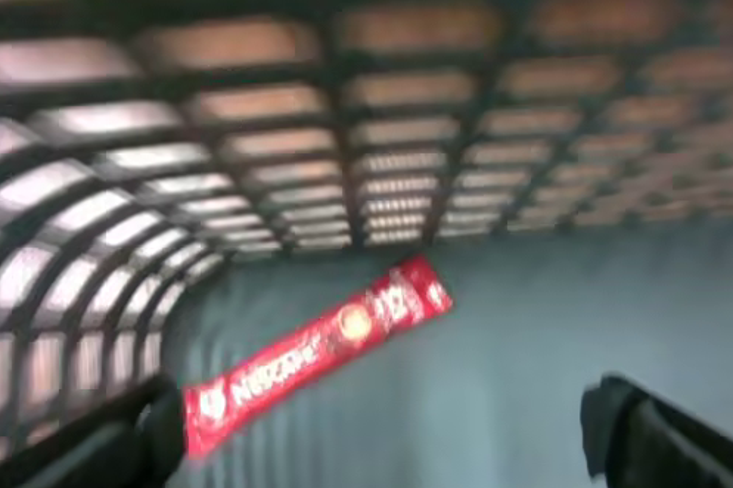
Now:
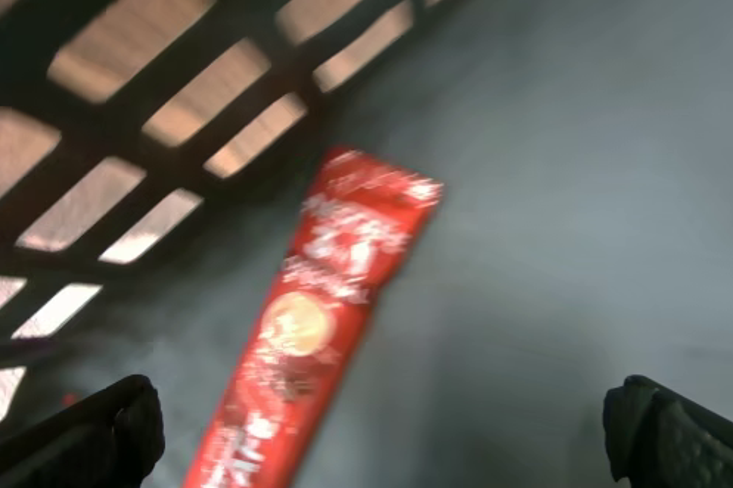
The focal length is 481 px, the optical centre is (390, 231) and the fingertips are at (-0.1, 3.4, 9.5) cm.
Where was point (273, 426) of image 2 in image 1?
[313, 357]
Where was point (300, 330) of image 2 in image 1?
[353, 326]
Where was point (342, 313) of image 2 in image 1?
[377, 330]
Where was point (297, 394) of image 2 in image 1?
[333, 350]
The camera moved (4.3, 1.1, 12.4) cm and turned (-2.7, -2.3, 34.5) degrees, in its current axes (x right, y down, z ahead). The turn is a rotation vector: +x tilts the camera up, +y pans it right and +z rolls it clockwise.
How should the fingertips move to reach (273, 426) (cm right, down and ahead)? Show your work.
In image 1: (313, 357)
Lens distortion: small
Corrected for the turn = (313, 357) rotated by (2.7, 2.3, -34.5) degrees = (409, 350)
Disparity in x = 409 - 273 = 136 px
Pixels from centre = 409 - 390 = 19 px
Depth = (focal length * move right - pixels from centre * move ahead) / disparity = (481 * 4.3 - 19 * 12.4) / 136 = (2068.3 - 235.6) / 136 = 1832.7 / 136 = 13.5 cm
Right of the camera = (x - centre x) * depth / focal length = (273 - 390) * 13.5 / 481 = -3.3 cm
Down from the camera = (y - centre y) * depth / focal length = (426 - 231) * 13.5 / 481 = 5.5 cm
From the fingertips = (right, down, depth) - fingertips = (-3.3, 5.5, 13.5) - (-0.1, 3.4, 9.5) = (-3.2, 2.1, 4.0) cm
Between the fingers? no
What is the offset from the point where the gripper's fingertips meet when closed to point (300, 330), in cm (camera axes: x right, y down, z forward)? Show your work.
In image 1: (353, 326)
Lens distortion: small
Corrected for the turn = (353, 326) rotated by (2.7, 2.3, -34.5) degrees = (425, 303)
Disparity in x = 425 - 300 = 125 px
Pixels from centre = 425 - 390 = 35 px
Depth = (focal length * move right - pixels from centre * move ahead) / disparity = (481 * 4.3 - 35 * 12.4) / 125 = (2068.3 - 434) / 125 = 1634.3 / 125 = 13.1 cm
Right of the camera = (x - centre x) * depth / focal length = (300 - 390) * 13.1 / 481 = -2.5 cm
Down from the camera = (y - centre y) * depth / focal length = (330 - 231) * 13.1 / 481 = 2.7 cm
From the fingertips = (right, down, depth) - fingertips = (-2.5, 2.7, 13.1) - (-0.1, 3.4, 9.5) = (-2.4, -0.7, 3.6) cm
Between the fingers? no
